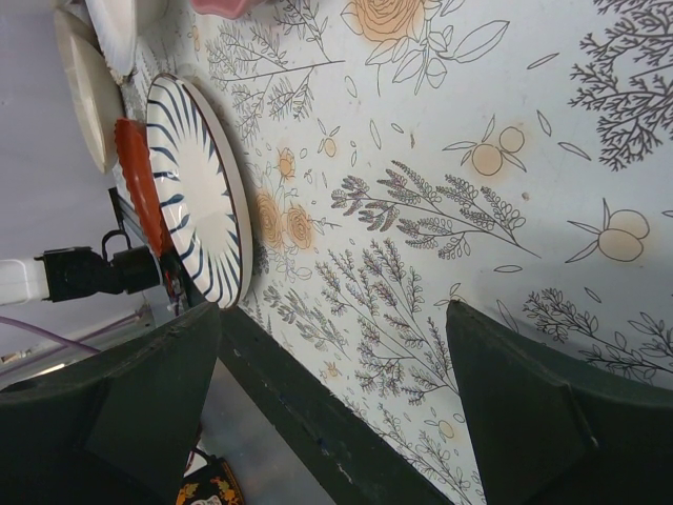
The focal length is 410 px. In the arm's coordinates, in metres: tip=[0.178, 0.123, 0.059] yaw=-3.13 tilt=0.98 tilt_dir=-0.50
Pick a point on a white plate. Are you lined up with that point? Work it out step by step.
White plate: at (197, 178)
Going straight down, the gripper lands at: (427, 270)
Offset right in the picture ≈ -0.252 m
Offset up in the picture ≈ -0.012 m (measured parallel to the ground, though from here the point appears above the landing spot)
Picture right, in the arm's axes = (cos(yaw), sin(yaw)) = (cos(-3.13), sin(-3.13)) = (-1.000, -0.012)
Picture up, in the arm's axes = (-sin(yaw), cos(yaw)) = (0.012, -1.000)
Move = offset right · picture right + offset up · picture up = -0.252 · (-1.000, -0.012) + (-0.012) · (0.012, -1.000) = (0.252, 0.015) m
Target = tip + move = (0.178, 0.123) + (0.252, 0.015) = (0.430, 0.138) m
Length of the move = √(0.252² + 0.015²) = 0.252 m
Lined up (within 0.02 m)? 0.252 ≥ 0.02, so no
